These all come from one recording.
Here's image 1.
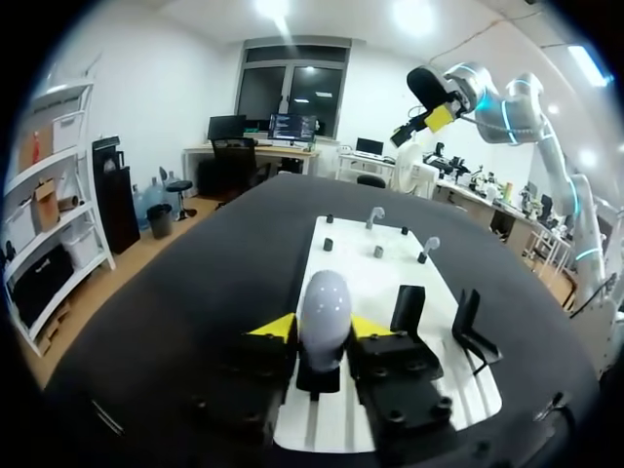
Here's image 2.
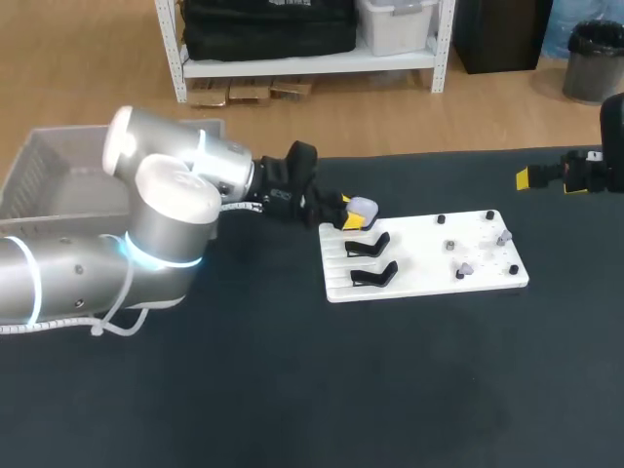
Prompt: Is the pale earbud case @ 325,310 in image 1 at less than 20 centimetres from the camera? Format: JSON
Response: {"answer": true}

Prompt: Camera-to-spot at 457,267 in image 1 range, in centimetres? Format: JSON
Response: {"answer_cm": 25.1}

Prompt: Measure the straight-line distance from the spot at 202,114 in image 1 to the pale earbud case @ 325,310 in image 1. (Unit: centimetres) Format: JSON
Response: {"answer_cm": 309.8}

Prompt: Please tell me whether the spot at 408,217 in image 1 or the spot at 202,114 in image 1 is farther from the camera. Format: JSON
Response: {"answer": "spot at 202,114 in image 1"}

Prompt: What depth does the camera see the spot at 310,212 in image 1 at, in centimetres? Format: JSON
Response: {"answer_cm": 35.5}

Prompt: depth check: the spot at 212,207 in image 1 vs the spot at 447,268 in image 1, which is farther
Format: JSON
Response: {"answer": "spot at 212,207 in image 1"}

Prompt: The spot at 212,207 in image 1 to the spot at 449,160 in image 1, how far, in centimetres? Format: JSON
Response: {"answer_cm": 261.3}

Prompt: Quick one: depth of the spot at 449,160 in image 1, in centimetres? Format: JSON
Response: {"answer_cm": 152.4}

